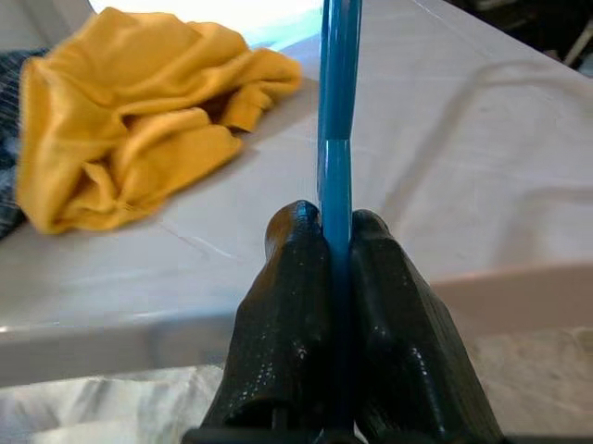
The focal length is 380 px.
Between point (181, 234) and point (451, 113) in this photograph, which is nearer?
point (181, 234)

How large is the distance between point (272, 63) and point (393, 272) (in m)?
0.281

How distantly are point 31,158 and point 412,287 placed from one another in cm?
25.9

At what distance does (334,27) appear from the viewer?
82 mm

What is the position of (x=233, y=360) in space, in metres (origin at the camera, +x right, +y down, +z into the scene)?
(-0.010, 0.023, 0.060)

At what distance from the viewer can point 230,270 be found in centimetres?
17.7

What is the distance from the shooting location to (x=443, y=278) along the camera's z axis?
0.153 meters

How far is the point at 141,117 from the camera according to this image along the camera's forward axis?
9.91 inches

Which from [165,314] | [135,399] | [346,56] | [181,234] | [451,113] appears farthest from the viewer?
[135,399]

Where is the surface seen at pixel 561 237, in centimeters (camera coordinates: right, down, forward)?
(11.2, 0.8, 15.6)

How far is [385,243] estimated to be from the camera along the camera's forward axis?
7.5cm

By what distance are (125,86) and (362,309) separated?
256mm

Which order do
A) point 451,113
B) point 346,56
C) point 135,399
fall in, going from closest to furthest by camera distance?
point 346,56
point 451,113
point 135,399

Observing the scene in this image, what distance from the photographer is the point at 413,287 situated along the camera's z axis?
0.211ft

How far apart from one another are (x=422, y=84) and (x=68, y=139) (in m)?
0.265

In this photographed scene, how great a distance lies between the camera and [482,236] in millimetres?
166

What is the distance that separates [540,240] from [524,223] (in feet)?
0.037

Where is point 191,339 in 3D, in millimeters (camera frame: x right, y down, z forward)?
(-48, 55, 170)

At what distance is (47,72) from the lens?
23.5 cm

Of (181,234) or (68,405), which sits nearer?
(181,234)

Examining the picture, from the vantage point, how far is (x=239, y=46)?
30.1cm

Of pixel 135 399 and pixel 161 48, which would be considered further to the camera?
pixel 135 399

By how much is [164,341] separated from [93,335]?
0.033 meters
